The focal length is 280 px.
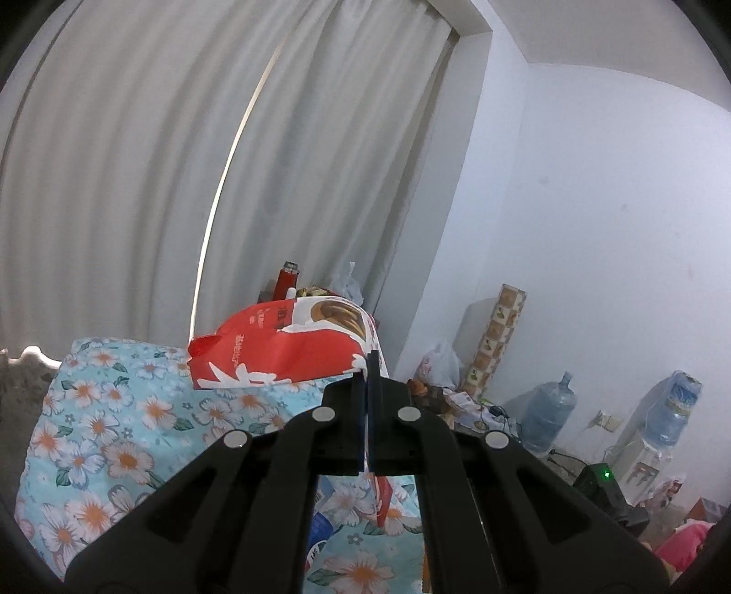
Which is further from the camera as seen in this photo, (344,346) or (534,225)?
(534,225)

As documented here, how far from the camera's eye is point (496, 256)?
5.707 feet

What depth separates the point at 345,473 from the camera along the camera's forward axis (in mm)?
66

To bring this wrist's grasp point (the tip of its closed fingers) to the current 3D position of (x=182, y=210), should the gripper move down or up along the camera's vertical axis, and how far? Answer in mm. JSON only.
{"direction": "up", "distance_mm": 333}

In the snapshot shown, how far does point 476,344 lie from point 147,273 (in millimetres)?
1887

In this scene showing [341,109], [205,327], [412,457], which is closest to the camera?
[412,457]

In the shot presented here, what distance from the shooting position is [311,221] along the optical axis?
1.383 meters

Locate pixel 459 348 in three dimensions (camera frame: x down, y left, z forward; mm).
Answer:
(406, -641, 1860)

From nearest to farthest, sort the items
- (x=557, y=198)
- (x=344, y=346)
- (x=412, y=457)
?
(x=412, y=457) → (x=344, y=346) → (x=557, y=198)

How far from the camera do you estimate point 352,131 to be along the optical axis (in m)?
1.309

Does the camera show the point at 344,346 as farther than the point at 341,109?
No

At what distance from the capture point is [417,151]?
5.029 ft

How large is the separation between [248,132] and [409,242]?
101.3 centimetres

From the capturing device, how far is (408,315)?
1.499 metres

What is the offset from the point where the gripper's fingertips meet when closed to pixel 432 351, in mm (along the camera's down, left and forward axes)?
(342, -405, 1551)

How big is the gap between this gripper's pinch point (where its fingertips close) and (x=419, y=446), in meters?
0.067

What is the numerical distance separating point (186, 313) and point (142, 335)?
9.26 inches

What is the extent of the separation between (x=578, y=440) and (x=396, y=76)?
2.456 metres

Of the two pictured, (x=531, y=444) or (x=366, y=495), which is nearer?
(x=366, y=495)

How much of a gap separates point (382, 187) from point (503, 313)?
1.014 meters

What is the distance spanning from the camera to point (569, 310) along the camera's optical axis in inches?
53.38

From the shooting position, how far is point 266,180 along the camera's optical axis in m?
1.052

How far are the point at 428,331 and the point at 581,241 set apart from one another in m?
1.128

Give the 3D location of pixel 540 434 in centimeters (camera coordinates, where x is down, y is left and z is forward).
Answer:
(80.2, -96.4, 119.4)

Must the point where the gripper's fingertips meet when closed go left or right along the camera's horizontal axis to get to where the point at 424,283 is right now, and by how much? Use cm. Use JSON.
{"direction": "right", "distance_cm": 29.6}

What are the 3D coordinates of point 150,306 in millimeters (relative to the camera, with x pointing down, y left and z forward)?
(64, 869, 869)

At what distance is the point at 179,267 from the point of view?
90.7 cm
